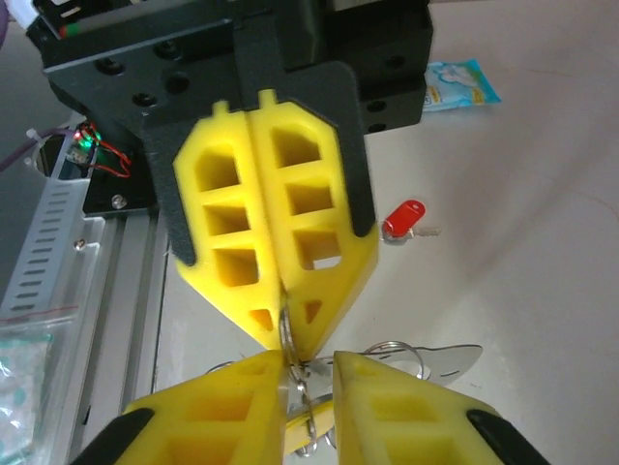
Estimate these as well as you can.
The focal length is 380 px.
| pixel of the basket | No basket visible. |
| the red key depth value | 35 centimetres. |
